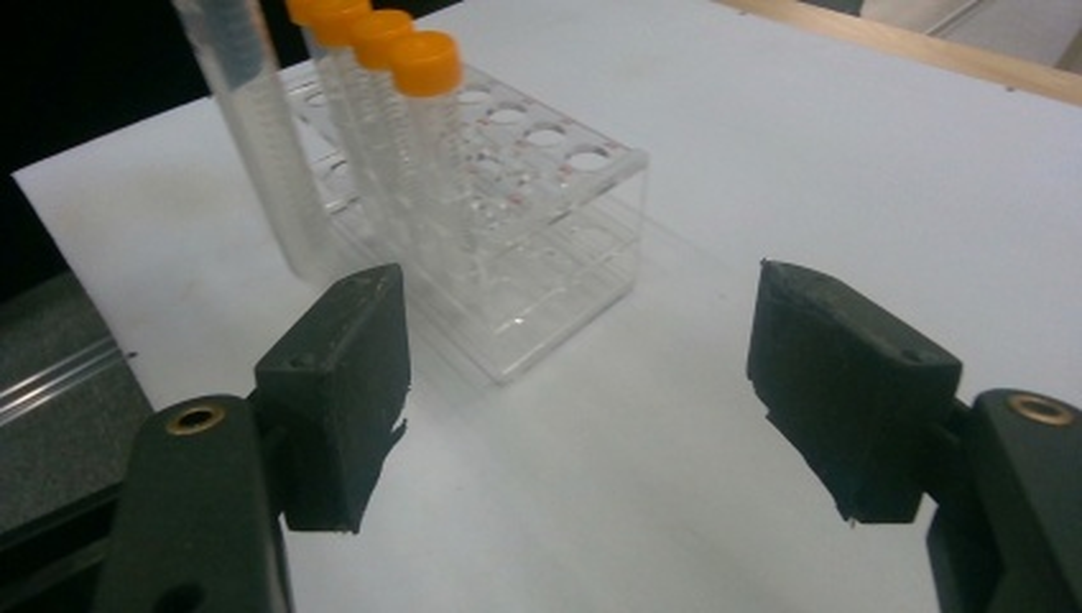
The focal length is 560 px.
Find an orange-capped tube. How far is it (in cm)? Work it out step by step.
Position in the image: (427, 65)
Endpoints: (391, 63), (460, 63)
Size in the image = 460 − 391 = 69 px
Real size ≈ 2.0 cm
Depth = focal length × real size ÷ size in the image = 560 × 2.0 ÷ 69 = 16.2 cm
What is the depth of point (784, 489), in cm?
19.4
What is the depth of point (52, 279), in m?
1.140
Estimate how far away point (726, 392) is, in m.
0.221
